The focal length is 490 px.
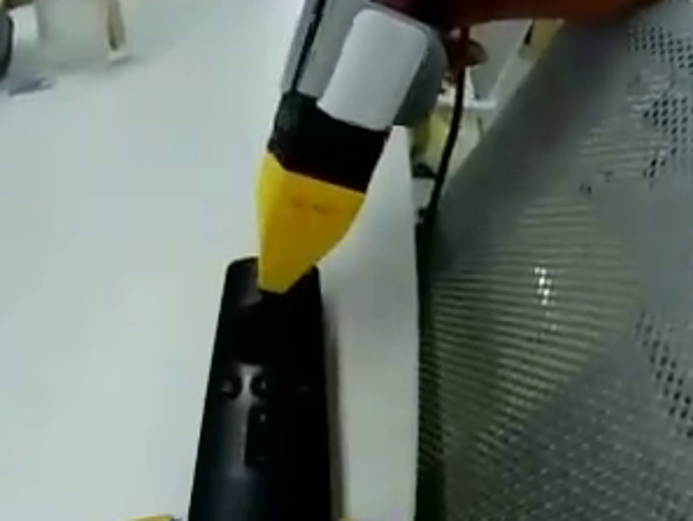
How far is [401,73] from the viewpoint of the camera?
0.389 feet

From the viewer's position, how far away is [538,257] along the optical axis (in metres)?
0.167

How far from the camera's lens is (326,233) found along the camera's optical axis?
0.149 m

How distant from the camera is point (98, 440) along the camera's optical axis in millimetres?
137

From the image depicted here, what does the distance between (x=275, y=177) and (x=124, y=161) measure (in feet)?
0.643

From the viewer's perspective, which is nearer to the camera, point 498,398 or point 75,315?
point 498,398

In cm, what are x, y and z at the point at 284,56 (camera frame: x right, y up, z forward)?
(-6.3, 22.8, 51.7)

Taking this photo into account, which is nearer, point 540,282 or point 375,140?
point 375,140

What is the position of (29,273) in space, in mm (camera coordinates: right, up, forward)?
(-146, -5, 195)

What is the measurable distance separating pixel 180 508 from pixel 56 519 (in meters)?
0.039

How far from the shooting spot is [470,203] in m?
0.219

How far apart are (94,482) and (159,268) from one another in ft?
0.349

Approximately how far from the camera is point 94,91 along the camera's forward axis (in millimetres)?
396

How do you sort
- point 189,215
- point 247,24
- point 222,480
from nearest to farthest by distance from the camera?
point 222,480, point 189,215, point 247,24

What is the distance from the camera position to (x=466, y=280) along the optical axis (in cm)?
20.1

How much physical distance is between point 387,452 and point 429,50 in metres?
0.121

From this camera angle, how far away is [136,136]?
1.050 ft

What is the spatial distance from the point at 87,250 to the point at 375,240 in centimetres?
14.2

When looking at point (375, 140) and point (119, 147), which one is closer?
point (375, 140)

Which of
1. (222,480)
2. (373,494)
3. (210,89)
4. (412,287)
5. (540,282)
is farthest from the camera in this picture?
(210,89)

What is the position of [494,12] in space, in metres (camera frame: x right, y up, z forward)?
(0.059, 0.092, 0.164)

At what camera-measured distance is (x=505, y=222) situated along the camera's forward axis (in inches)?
7.54

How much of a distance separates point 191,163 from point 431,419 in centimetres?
20.8
